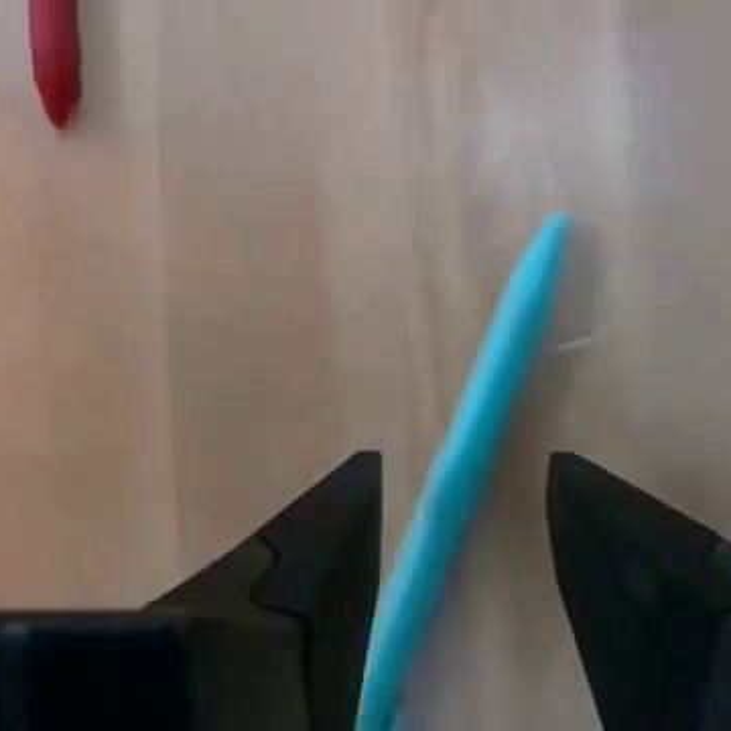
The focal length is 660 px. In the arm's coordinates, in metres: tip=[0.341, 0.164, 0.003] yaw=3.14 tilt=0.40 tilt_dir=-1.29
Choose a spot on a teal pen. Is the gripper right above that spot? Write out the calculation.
Teal pen: at (478, 435)
Going straight down, the gripper lands at: (479, 479)
Gap right in the picture ≈ 0.000 m
Gap up in the picture ≈ 0.008 m
Picture right, in the arm's axes = (cos(yaw), sin(yaw)) = (cos(3.14), sin(3.14)) = (-1.000, 0.002)
Picture up, in the arm's axes = (-sin(yaw), cos(yaw)) = (-0.002, -1.000)
Move = gap right × picture right + gap up × picture up = 0.000 × (-1.000, 0.002) + 0.008 × (-0.002, -1.000) = (0.000, -0.008) m
New position = tip + move = (0.341, 0.164) + (0.000, -0.008) = (0.341, 0.156) m
Length of the move = √(0.000² + (-0.008)²) = 0.008 m
Lined up (within 0.02 m)? 0.008 < 0.02, so yes
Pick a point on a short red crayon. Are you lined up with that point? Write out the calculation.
Short red crayon: at (57, 59)
Going straight down, the gripper lands at: (479, 479)
Gap right in the picture ≈ -0.080 m
Gap up in the picture ≈ 0.081 m
Picture right, in the arm's axes = (cos(yaw), sin(yaw)) = (cos(3.14), sin(3.14)) = (-1.000, 0.002)
Picture up, in the arm's axes = (-sin(yaw), cos(yaw)) = (-0.002, -1.000)
Move = gap right × picture right + gap up × picture up = -0.080 × (-1.000, 0.002) + 0.081 × (-0.002, -1.000) = (0.080, -0.081) m
New position = tip + move = (0.341, 0.164) + (0.080, -0.081) = (0.421, 0.083) m
Length of the move = √(0.080² + (-0.081)²) = 0.114 m
Lined up (within 0.02 m)? 0.114 ≥ 0.02, so no
